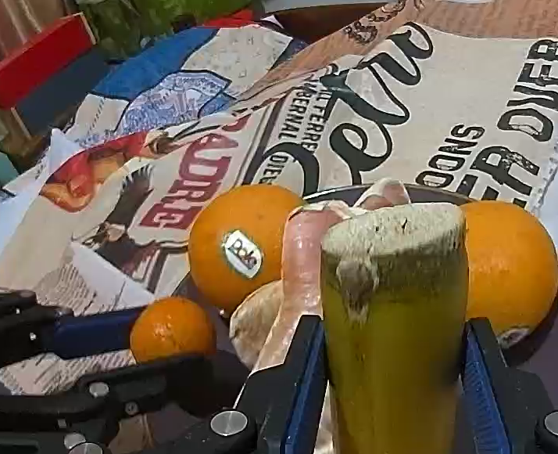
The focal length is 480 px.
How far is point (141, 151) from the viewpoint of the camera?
1.325 ft

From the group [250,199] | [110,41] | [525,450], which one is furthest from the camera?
[110,41]

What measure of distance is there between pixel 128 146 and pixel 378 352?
0.385 m

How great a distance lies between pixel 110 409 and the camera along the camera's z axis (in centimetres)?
14.5

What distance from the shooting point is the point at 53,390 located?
0.244 metres

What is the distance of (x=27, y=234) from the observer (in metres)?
0.415

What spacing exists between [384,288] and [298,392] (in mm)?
27

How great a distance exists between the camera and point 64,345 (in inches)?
7.48

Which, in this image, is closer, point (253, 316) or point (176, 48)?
point (253, 316)

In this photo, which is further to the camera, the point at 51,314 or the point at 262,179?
the point at 262,179

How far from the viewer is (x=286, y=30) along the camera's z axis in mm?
955

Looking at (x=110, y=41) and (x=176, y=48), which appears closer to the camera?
(x=176, y=48)

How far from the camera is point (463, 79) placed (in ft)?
1.154

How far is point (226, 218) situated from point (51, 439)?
12.2cm

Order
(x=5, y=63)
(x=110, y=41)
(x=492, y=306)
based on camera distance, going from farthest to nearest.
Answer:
(x=110, y=41)
(x=5, y=63)
(x=492, y=306)

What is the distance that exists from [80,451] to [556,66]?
0.379 m

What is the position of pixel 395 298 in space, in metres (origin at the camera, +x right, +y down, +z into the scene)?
(0.023, 0.014, 0.093)

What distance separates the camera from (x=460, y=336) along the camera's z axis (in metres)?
0.102

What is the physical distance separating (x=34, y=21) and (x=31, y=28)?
27 millimetres

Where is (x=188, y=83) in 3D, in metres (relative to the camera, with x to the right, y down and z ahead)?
(-0.187, -0.279, 0.924)

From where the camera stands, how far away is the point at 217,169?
34.7 cm

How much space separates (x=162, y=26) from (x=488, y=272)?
1.505 meters

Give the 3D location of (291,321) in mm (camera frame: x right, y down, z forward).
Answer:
(4, 36, 183)
